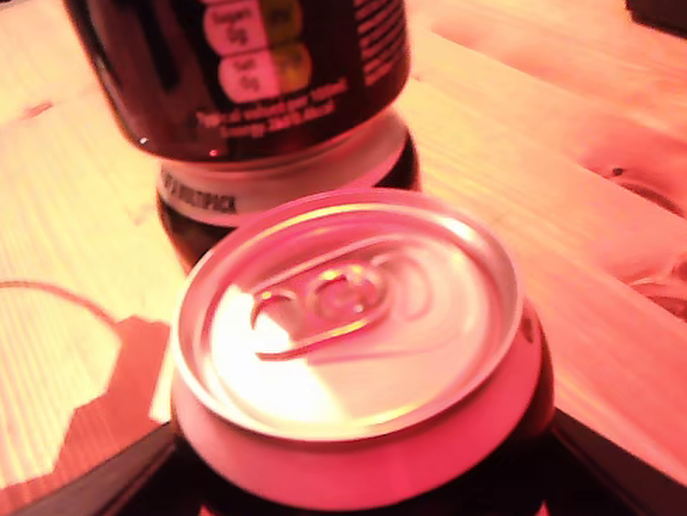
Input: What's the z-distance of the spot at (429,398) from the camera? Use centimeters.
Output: 8.5
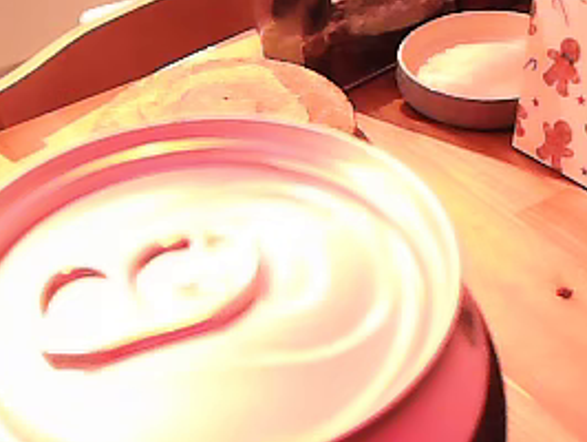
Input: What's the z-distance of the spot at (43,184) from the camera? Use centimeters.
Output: 11.3
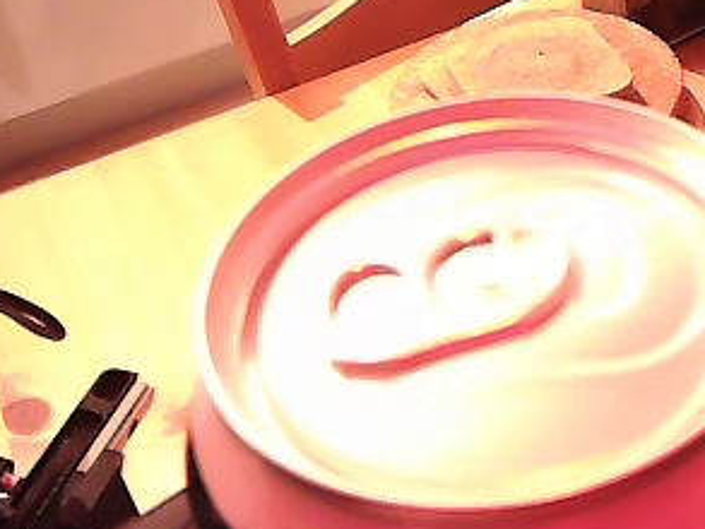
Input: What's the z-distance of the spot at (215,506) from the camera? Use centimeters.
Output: 10.2
